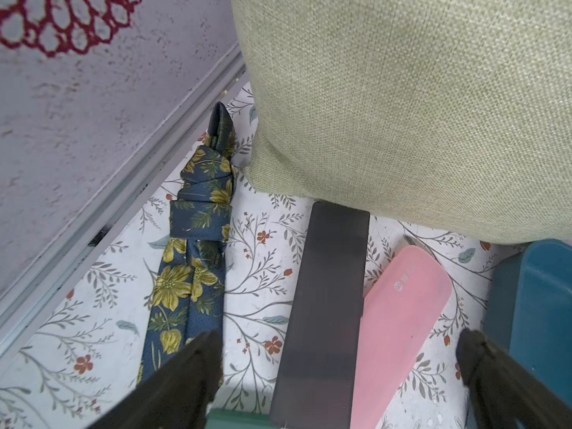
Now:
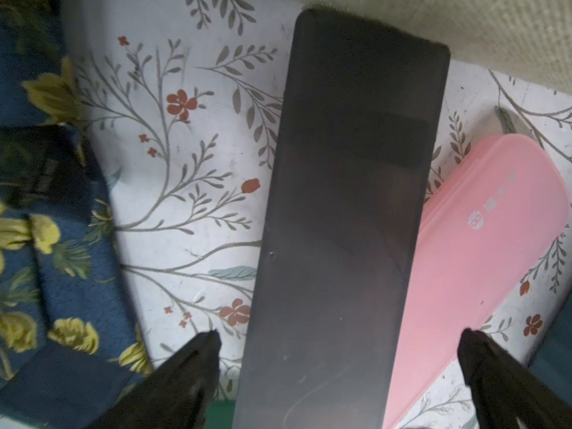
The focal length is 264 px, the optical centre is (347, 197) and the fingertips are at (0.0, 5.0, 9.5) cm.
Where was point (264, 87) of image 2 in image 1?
[297, 229]
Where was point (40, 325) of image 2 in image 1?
[182, 338]
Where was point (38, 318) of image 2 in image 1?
[183, 334]
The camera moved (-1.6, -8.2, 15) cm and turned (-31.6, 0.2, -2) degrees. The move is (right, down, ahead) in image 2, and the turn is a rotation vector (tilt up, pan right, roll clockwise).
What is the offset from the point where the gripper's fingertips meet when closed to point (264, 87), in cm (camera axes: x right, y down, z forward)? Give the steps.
In image 1: (297, 229)
Lens distortion: small
Corrected for the turn = (297, 229) rotated by (31.6, -0.2, 2) degrees = (293, 74)
Parallax in x = 293 − 264 = 29 px
Pixels from centre = 293 − 347 = -54 px
Depth = (focal length × move right − pixels from centre × move ahead) / parallax = (264 × (-1.6) − (-54) × 15) / 29 = (-422.4 − (-810)) / 29 = 387.6 / 29 = 13.4 cm
Right of the camera ≈ -4.2 cm
Down from the camera ≈ -5.2 cm
Offset = (right, down, depth) − fingertips = (-4.2, -5.2, 13.4) − (0.0, 5.0, 9.5) = (-4.2, -10.2, 3.9) cm
Between the fingers? no
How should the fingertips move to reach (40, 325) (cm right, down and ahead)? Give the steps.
In image 1: (182, 338)
Lens distortion: small
Corrected for the turn = (182, 338) rotated by (31.6, -0.2, 2) degrees = (197, 176)
Parallax in x = 197 − 40 = 157 px
Pixels from centre = 197 − 347 = -150 px
Depth = (focal length × move right − pixels from centre × move ahead) / parallax = (264 × (-1.6) − (-150) × 15) / 157 = (-422.4 − (-2250)) / 157 = 1827.6 / 157 = 11.6 cm
Right of the camera ≈ -13.6 cm
Down from the camera ≈ 5.4 cm
Offset = (right, down, depth) − fingertips = (-13.6, 5.4, 11.6) − (0.0, 5.0, 9.5) = (-13.6, 0.4, 2.1) cm
Between the fingers? no
